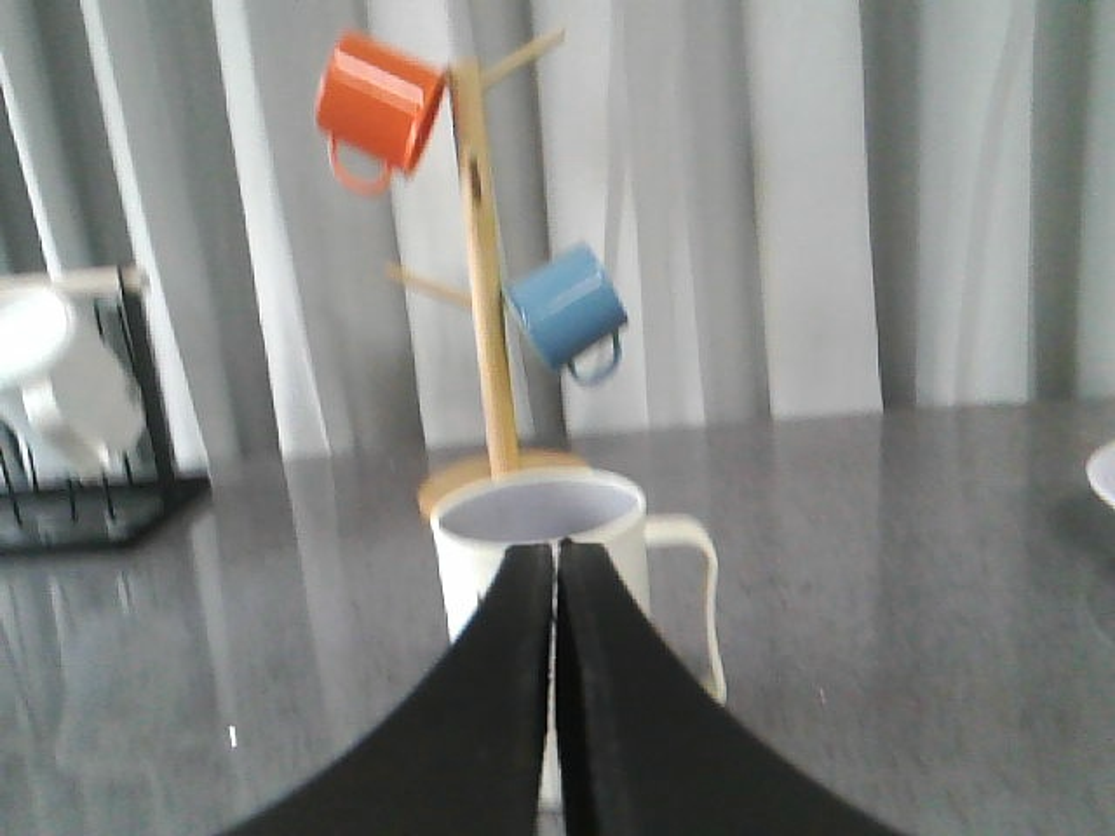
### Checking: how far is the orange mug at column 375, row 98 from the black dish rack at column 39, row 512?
approximately 40.3 cm

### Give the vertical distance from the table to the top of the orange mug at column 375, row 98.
approximately 31.2 cm

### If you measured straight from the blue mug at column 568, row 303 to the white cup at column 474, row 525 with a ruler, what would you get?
approximately 25.5 cm

